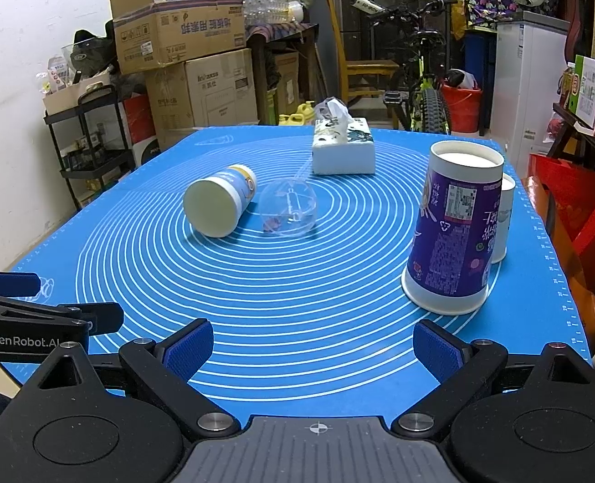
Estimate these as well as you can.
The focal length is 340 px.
nearest pick (point (431,226), the blue mat at (296,289)): Point (431,226).
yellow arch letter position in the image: Not in view.
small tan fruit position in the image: Not in this picture.
the tall purple paper cup depth: 23.0cm.
white tissue box pixel: (343,150)
